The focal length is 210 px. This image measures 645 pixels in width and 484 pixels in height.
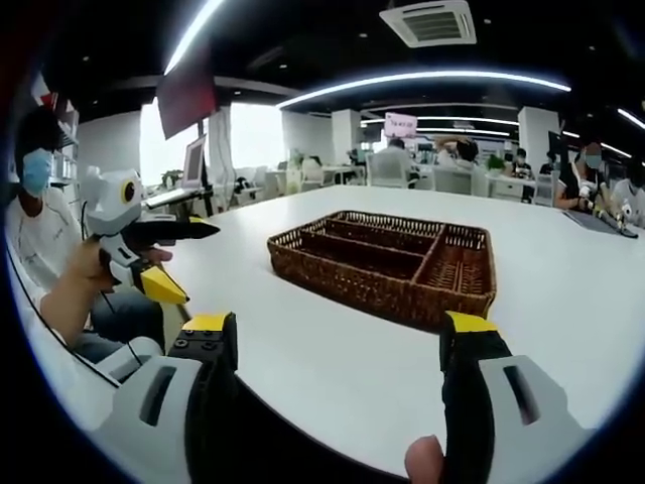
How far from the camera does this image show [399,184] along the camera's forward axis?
7.658ft

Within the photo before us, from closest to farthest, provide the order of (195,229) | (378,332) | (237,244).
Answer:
1. (378,332)
2. (195,229)
3. (237,244)

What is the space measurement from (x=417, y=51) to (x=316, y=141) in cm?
389.2

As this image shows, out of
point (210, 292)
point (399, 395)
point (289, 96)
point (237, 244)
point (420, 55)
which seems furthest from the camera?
point (289, 96)

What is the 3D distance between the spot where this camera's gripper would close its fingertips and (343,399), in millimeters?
94

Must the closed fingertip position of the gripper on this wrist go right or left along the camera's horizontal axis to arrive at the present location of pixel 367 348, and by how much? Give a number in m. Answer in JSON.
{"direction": "right", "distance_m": 0.023}

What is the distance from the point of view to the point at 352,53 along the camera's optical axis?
9.091 ft

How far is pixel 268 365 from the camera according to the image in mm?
172

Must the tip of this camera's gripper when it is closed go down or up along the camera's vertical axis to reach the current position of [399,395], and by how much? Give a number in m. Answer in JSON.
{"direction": "down", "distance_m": 0.094}

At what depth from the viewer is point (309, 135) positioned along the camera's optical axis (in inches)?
221.94

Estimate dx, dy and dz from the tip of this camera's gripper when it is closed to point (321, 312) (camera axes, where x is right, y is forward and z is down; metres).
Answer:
(-0.028, 0.135, 0.059)

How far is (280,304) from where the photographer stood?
0.912ft

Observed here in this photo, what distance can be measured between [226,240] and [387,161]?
216.1 centimetres

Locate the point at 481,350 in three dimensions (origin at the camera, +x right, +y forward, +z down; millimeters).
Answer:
(61, 62, 52)

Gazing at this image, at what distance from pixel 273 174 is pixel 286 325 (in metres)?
4.793

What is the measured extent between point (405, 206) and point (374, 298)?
0.595 metres

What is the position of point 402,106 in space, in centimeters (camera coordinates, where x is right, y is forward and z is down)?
(169.3, 456.7, -296.0)

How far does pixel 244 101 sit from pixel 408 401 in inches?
225.23

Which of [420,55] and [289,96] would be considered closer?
[420,55]

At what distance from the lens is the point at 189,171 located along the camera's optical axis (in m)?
0.882

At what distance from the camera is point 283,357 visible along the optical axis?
18.5 centimetres

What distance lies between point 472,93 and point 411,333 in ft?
16.627

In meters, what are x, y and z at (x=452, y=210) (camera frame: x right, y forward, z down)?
(0.434, 0.707, -0.054)

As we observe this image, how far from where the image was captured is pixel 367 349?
7.73 inches

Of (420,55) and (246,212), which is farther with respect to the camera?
(420,55)

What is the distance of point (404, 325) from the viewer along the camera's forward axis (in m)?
0.228

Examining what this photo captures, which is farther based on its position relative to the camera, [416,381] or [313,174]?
[313,174]
